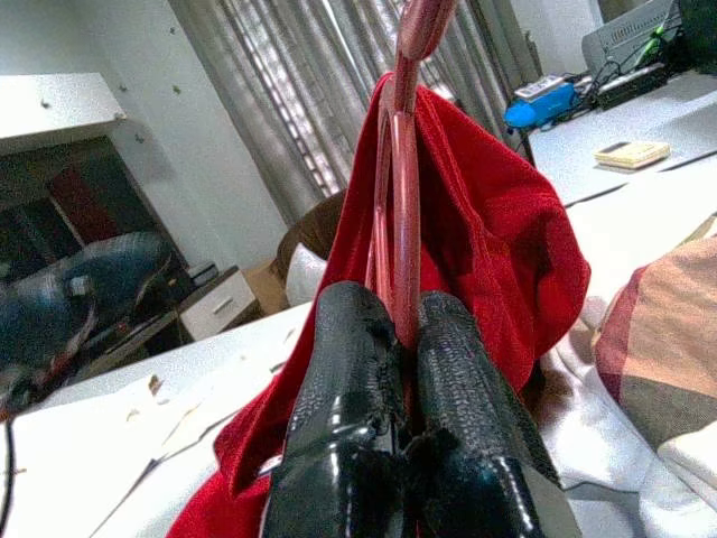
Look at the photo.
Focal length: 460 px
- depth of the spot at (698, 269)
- 0.216 metres.
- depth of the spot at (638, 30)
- 1.055 metres.
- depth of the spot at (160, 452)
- 0.514 metres.
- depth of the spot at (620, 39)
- 1.078 metres.
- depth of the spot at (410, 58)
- 0.079 metres.
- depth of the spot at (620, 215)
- 0.442 metres.
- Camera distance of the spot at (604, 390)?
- 0.257 metres.
